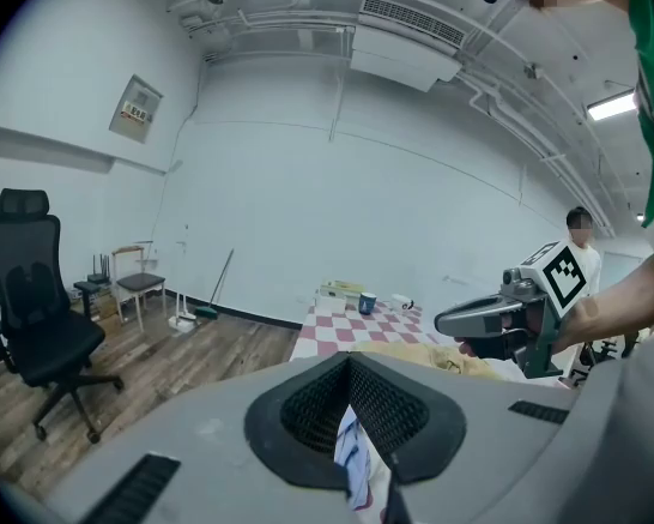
- camera range to the spot at pixel (272,353): 1.48m.
- the spot at pixel (185,170) range from camera: 1.65m.
- sensor-to-spot at pixel (364,116) distance: 1.57m.
- the spot at pixel (385,290) z distance from camera: 1.82m.
- the spot at pixel (268,230) depth from viewpoint: 1.76m.
- the spot at pixel (224,114) depth estimate: 1.56m.
